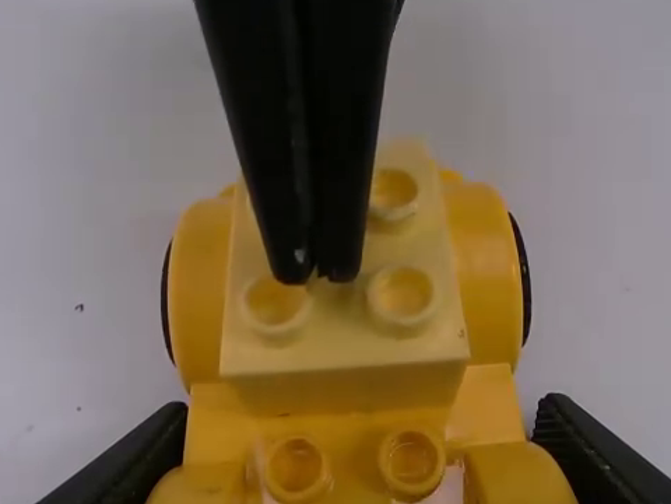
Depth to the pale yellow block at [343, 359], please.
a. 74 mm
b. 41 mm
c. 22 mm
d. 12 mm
a.

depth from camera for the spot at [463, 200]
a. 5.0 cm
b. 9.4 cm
b.

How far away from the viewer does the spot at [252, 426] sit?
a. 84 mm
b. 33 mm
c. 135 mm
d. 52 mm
a.

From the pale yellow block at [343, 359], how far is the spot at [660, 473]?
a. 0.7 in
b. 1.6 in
b.

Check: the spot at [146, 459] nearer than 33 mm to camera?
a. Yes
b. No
b.

